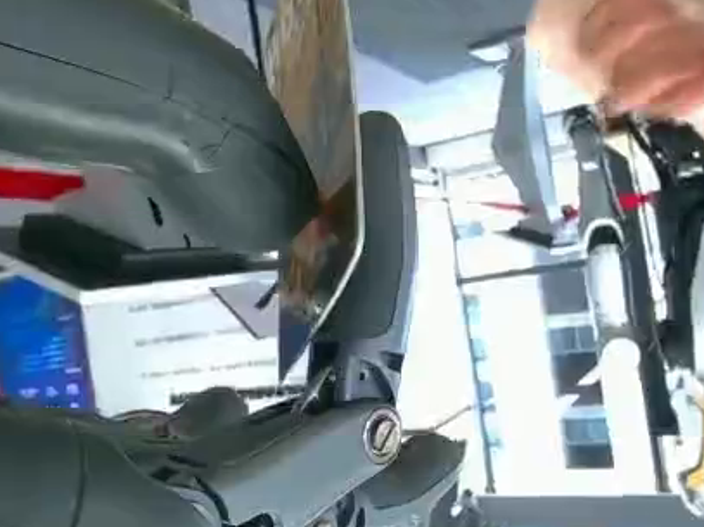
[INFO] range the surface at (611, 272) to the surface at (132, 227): 1.15 m.
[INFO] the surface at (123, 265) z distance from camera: 1.03 m.
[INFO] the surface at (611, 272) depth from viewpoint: 1.78 m.
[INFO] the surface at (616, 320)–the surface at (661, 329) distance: 0.11 m.
